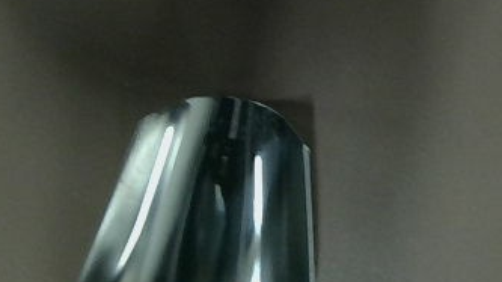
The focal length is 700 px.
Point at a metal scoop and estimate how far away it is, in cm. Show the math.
Position in the image: (190, 273)
Opposite edges: (86, 260), (315, 260)
Size in pixels = 315 − 86 = 229 px
True size ≈ 9.5 cm
Depth = focal length × true size ÷ size in pixels = 700 × 9.5 ÷ 229 = 29.0 cm
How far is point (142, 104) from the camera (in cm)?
30.9
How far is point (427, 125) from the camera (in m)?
0.31
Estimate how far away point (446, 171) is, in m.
0.31
